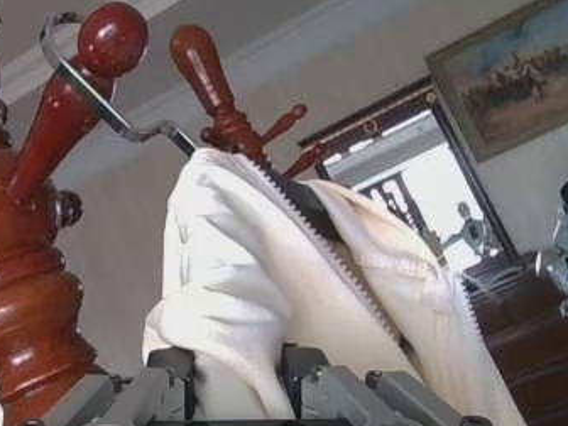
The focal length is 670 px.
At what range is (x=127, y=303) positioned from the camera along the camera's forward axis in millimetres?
3829

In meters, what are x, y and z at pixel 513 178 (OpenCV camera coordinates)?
(1.105, -0.169, 3.422)

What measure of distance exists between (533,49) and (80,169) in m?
2.523

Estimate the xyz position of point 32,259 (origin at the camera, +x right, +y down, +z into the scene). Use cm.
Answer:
(-13.3, 2.5, 34.0)

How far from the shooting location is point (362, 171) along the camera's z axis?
3525mm

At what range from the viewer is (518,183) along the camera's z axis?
3419 millimetres

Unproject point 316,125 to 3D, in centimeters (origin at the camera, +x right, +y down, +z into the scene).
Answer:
(16.8, -46.4, 360.9)

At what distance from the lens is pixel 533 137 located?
3.405 meters

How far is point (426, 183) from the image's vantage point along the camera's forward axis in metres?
3.464

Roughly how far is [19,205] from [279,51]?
3434 mm

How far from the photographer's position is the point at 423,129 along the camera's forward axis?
3469 mm

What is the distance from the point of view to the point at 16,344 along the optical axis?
0.329 metres

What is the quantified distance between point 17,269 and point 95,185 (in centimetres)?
367.6

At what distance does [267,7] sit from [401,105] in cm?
84.0

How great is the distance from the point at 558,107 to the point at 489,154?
381 millimetres

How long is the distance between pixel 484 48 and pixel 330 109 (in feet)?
2.635

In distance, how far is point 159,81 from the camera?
354.2 cm

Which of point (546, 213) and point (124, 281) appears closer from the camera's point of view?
point (546, 213)

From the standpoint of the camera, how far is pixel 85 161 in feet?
12.718
